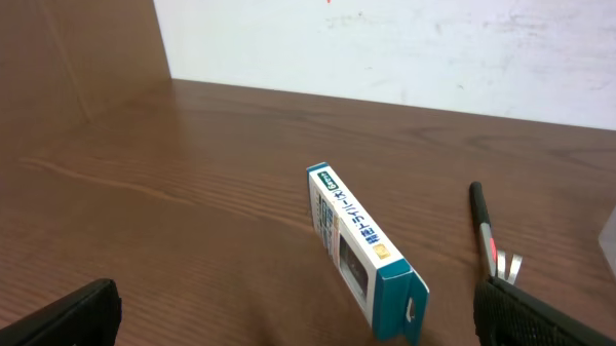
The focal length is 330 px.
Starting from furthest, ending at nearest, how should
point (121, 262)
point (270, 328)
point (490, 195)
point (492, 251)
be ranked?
point (490, 195), point (121, 262), point (492, 251), point (270, 328)

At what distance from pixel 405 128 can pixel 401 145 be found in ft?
0.18

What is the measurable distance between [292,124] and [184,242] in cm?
27.5

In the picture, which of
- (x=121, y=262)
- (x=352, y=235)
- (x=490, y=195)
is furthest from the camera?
(x=490, y=195)

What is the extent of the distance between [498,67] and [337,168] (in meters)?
0.32

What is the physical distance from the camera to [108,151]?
0.48 metres

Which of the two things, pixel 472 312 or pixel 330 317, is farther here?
pixel 330 317

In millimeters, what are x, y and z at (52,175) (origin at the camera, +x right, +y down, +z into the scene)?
(-333, 3, 432)

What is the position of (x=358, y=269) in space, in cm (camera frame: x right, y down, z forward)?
(3.7, 6.9, 23.9)

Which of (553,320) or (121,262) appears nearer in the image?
(553,320)

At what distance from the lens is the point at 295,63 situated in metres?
0.62

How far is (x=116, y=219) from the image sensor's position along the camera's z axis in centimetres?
36.2

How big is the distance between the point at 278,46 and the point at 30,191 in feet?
1.44

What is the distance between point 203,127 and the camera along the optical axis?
1.768 ft

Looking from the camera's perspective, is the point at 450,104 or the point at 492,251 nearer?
the point at 492,251

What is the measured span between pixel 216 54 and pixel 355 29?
0.937 ft

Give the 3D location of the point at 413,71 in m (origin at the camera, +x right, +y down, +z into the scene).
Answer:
(0.178, -0.172, 0.564)

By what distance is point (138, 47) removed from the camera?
63.6cm

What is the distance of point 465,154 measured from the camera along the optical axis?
18.27 inches

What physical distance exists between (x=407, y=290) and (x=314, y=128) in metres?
0.35

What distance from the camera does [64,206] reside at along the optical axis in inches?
14.95

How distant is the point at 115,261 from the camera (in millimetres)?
314

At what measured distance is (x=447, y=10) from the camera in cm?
50.0
